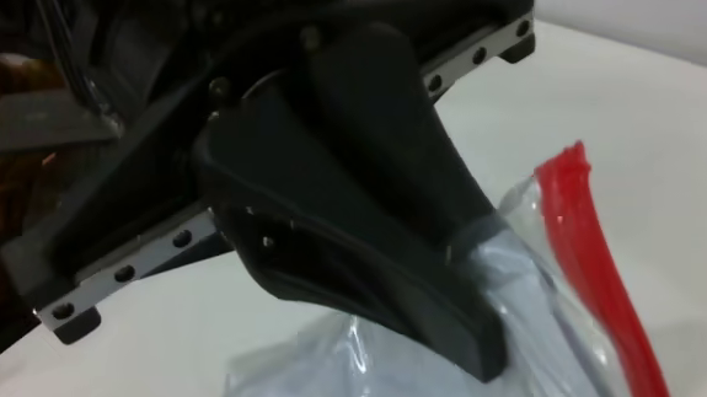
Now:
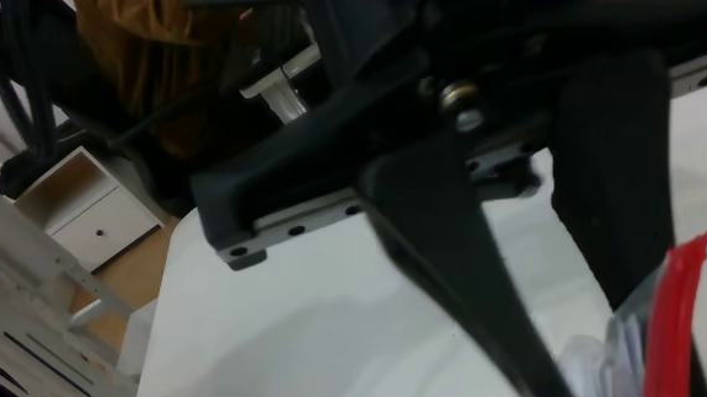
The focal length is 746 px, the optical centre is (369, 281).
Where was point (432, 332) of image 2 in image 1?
out of view
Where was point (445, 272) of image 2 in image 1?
moved
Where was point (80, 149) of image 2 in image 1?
out of view
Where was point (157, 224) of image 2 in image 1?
out of view
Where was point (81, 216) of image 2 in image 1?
out of view
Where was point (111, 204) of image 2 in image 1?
out of view
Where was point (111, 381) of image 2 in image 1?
out of view
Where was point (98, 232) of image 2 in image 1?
out of view
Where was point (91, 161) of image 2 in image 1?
out of view
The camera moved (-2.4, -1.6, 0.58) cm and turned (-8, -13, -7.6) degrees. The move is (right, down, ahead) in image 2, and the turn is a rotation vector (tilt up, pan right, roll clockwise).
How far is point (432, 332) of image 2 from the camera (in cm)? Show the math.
In image 1: out of view, so can't triangulate
Depth by eye ≈ 42.7 cm
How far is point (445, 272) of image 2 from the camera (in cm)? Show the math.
In image 1: it moved, so can't triangulate
Depth by eye ≈ 15.1 cm
